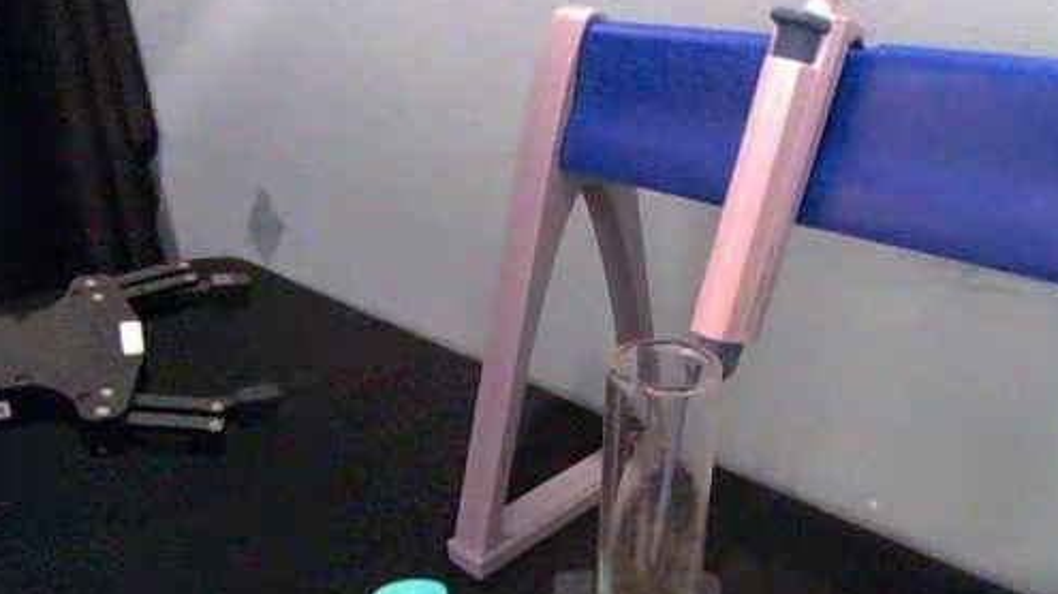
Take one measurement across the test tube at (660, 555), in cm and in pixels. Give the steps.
True size ≈ 1.6 cm
Opposite edges: (600, 549), (702, 560)
Size in the image = √((702 - 600)² + (560 - 549)²) = 103 px
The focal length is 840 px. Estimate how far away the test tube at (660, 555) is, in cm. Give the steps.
Depth = focal length · true size / size in the image = 840 · 1.6 / 103 = 13.0 cm
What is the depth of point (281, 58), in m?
0.718
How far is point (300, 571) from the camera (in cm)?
42.9
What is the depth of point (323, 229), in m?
0.756
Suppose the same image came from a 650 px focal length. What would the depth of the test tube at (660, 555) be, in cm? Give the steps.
Depth = focal length · true size / size in the image = 650 · 1.6 / 103 = 10.1 cm
